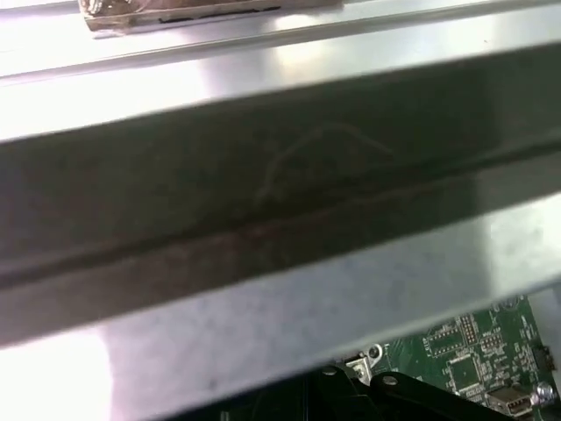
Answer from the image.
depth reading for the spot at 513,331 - 7.5 in
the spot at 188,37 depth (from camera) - 8.2 in
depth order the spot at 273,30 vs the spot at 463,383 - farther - the spot at 273,30
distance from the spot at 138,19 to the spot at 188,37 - 1.2 in
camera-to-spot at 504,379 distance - 7.3 in
